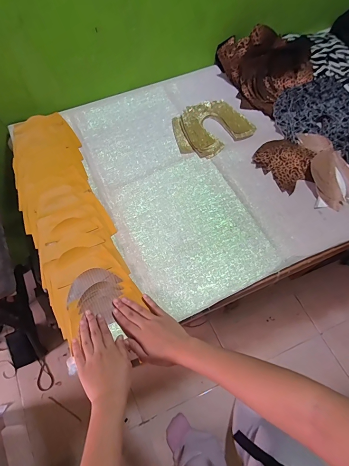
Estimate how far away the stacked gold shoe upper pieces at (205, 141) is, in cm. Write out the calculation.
Opposite edges: (179, 150), (243, 115)
Real size ≈ 18.1 cm
Size in the image = √((243 − 179)² + (150 − 115)²) = 73 px
Focal length ≈ 290 px
Distance = focal length × real size / size in the image = 290 × 18.1 / 73 = 71.9 cm
